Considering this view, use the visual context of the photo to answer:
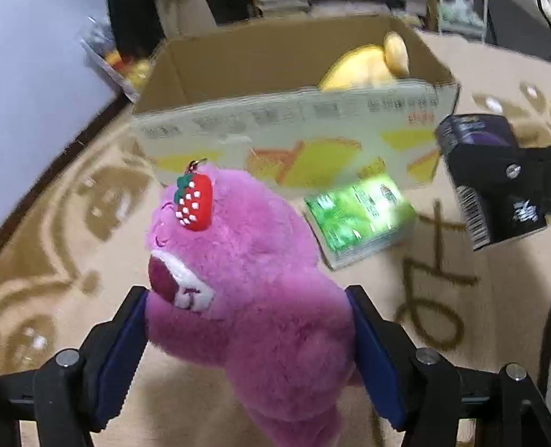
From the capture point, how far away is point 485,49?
1.575ft

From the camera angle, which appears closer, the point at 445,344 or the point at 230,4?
the point at 445,344

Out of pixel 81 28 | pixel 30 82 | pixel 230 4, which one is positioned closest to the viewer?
pixel 30 82

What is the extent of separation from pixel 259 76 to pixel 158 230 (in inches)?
11.28

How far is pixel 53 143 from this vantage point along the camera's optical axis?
99.2cm

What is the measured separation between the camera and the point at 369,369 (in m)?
0.088

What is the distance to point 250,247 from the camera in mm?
100

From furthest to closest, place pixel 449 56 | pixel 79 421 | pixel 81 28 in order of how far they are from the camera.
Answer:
pixel 81 28 > pixel 449 56 > pixel 79 421

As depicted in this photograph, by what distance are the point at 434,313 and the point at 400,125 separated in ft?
0.462

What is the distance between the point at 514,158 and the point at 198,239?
4.60 inches

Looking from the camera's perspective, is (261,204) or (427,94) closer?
(261,204)

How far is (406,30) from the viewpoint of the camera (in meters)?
0.263

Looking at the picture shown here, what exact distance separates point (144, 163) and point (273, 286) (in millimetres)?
307

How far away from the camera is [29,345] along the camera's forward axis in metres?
0.221

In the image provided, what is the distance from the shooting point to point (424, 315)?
21.4 centimetres

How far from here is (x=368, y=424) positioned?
6.78 inches

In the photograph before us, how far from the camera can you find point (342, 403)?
0.603ft

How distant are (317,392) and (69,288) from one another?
0.268 m

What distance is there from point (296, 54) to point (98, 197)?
26.8cm

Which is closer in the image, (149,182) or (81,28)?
(149,182)

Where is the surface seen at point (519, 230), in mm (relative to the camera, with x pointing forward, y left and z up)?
(120, -111, -5)

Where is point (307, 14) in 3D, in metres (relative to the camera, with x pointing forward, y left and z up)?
(1.066, -0.139, 0.786)

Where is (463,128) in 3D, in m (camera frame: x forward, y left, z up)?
(0.134, -0.091, 0.043)
